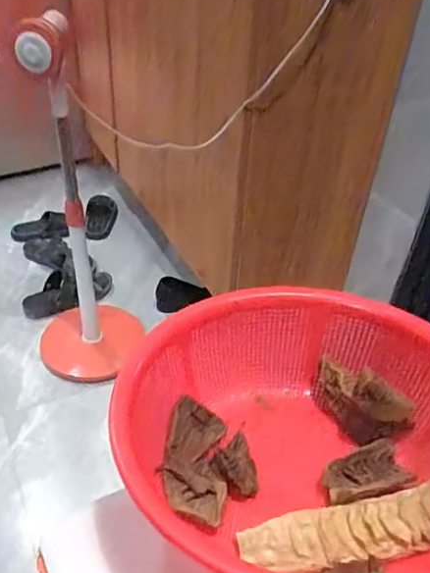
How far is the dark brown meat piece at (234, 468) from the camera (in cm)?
52.0
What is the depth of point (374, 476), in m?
0.489
